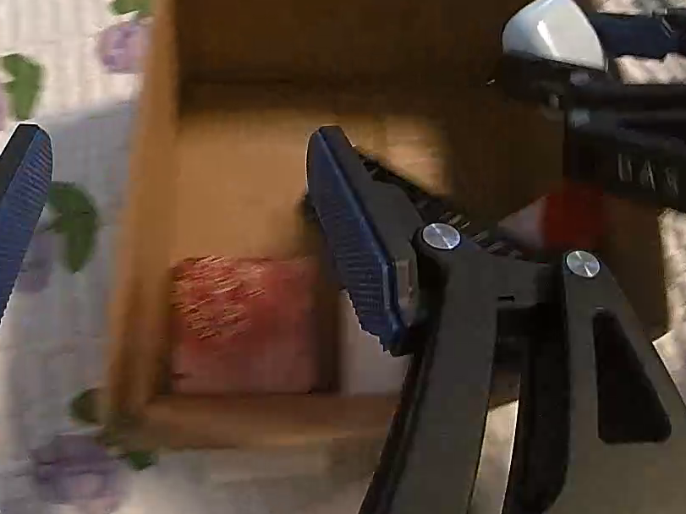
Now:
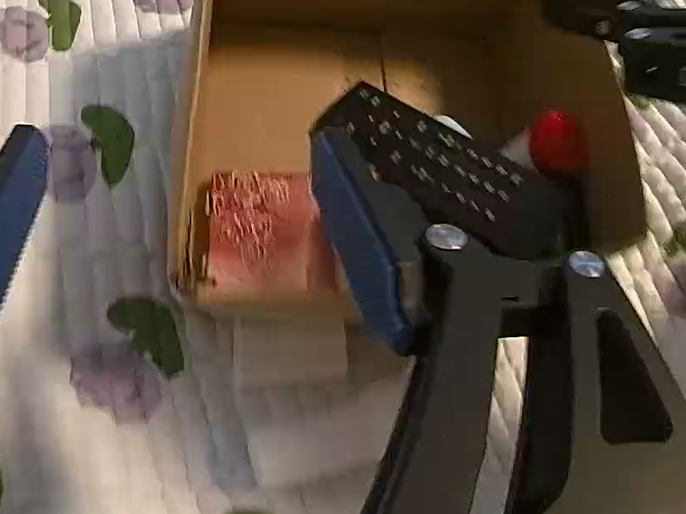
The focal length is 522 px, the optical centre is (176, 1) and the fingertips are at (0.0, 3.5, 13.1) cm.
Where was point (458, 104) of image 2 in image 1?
[466, 166]
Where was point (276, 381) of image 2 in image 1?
[252, 478]
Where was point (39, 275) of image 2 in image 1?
out of view
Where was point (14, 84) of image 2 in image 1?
out of view
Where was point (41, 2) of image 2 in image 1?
[0, 64]
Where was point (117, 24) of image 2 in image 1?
[81, 87]
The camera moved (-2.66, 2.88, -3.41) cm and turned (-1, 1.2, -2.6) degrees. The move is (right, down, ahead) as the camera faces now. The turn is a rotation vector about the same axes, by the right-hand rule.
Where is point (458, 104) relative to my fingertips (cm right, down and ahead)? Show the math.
Same point in image 1: (466, 166)
Lens distortion: too large to triangulate
Depth ≈ 29.4 cm
Right of the camera ≈ 18.1 cm
Down from the camera ≈ 6.6 cm
From the fingertips = (right, down, depth) - fingertips = (18.1, 6.6, 29.4) - (0.0, 3.5, 13.1) = (18.1, 3.1, 16.3) cm
If I closed now, would that point be between the fingertips? no
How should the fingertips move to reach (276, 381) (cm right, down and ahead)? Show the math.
Same point in image 1: (252, 478)
Lens distortion: too large to triangulate
Depth ≈ 18.6 cm
Right of the camera ≈ 4.5 cm
Down from the camera ≈ 17.1 cm
From the fingertips = (right, down, depth) - fingertips = (4.5, 17.1, 18.6) - (0.0, 3.5, 13.1) = (4.5, 13.6, 5.5) cm
If I closed now, would that point be between the fingertips? no
